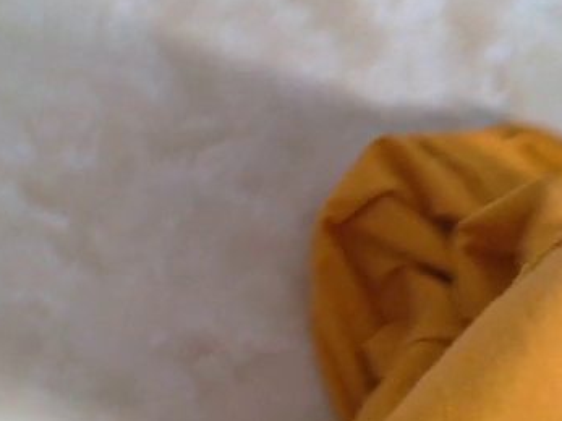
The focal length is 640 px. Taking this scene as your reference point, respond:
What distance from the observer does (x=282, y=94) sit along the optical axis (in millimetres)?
328

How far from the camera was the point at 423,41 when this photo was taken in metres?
0.377

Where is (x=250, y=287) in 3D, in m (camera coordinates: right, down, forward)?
(-0.014, 0.035, 0.287)

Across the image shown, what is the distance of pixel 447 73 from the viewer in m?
0.376

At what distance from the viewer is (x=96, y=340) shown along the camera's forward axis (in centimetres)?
25.3

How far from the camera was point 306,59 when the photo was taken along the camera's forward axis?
341mm

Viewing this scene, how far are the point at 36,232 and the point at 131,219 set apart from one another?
0.041 metres

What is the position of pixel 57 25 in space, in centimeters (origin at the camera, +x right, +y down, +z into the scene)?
(-10.4, -8.6, 29.4)

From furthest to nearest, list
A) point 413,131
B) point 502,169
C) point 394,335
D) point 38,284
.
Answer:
1. point 413,131
2. point 502,169
3. point 394,335
4. point 38,284

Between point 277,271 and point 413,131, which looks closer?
point 277,271

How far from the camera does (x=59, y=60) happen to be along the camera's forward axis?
28.9 centimetres

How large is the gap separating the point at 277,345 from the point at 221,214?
6.5cm

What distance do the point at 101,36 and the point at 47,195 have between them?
84 millimetres

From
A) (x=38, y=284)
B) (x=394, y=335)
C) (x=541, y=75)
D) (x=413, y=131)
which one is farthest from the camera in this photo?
(x=541, y=75)

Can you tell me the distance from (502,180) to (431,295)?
2.53 inches

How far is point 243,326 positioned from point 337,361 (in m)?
0.045

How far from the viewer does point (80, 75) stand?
290mm

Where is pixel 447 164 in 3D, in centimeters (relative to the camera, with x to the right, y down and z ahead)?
(7.8, -2.1, 30.6)

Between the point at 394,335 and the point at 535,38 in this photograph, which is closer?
the point at 394,335

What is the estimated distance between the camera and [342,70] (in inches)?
13.70

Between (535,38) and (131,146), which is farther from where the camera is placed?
(535,38)

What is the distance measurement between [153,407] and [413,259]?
130mm

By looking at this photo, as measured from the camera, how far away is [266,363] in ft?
0.911
